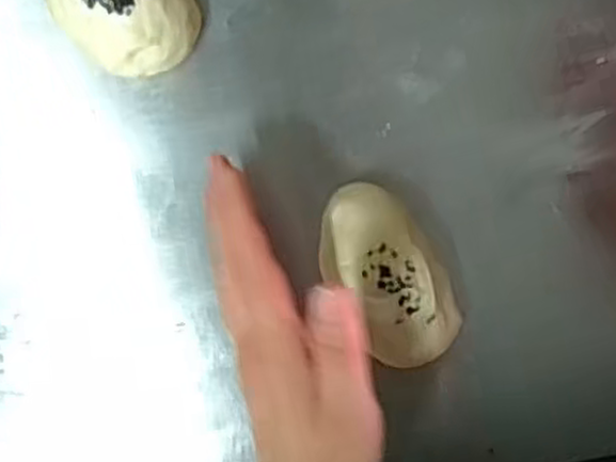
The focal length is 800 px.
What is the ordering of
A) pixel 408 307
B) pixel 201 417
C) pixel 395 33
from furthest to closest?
1. pixel 201 417
2. pixel 395 33
3. pixel 408 307

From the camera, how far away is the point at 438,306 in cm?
38.4

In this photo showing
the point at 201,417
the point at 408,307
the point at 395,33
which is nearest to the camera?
the point at 408,307

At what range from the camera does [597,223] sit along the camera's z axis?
43.5 centimetres

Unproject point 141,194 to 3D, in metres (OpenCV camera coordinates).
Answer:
(-0.104, -0.022, 0.495)

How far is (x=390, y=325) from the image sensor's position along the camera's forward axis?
0.376 metres

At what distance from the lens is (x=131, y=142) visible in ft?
1.598

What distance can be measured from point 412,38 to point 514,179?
3.48 inches

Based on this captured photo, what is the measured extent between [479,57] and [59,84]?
0.237 m

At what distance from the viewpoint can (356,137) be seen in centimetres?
42.1

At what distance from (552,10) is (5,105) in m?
0.295

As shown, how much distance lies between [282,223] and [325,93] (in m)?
0.070

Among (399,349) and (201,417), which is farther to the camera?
(201,417)

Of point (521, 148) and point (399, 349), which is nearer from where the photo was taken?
point (399, 349)

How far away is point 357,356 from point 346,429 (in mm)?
29

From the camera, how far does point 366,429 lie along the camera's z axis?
320mm

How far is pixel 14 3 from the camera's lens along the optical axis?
460 mm

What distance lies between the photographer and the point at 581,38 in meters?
0.419

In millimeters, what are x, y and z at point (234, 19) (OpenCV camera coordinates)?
(-38, -108, 420)

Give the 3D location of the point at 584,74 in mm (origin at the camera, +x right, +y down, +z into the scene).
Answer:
(137, -78, 419)

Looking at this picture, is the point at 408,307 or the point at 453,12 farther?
the point at 453,12

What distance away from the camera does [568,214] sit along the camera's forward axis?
43.1 cm

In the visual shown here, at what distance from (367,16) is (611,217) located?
0.164 m
